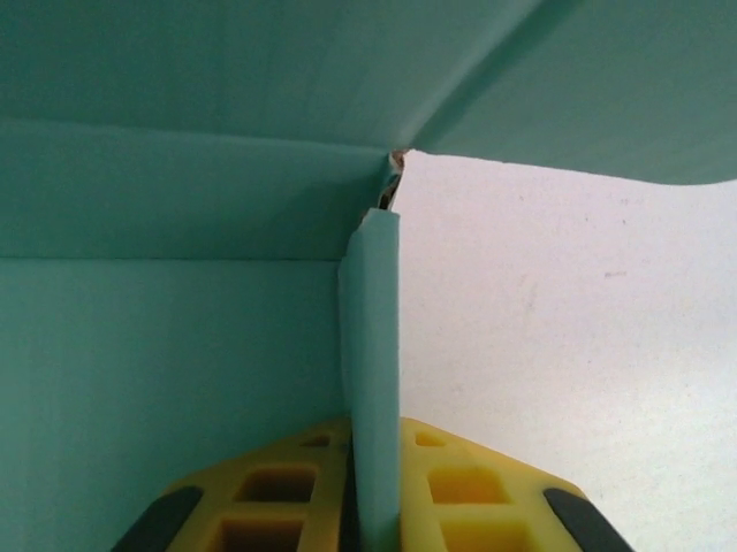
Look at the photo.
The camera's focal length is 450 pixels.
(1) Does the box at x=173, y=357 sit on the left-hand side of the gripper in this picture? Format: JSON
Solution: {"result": true}
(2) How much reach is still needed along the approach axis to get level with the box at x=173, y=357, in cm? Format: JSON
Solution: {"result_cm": 0.6}
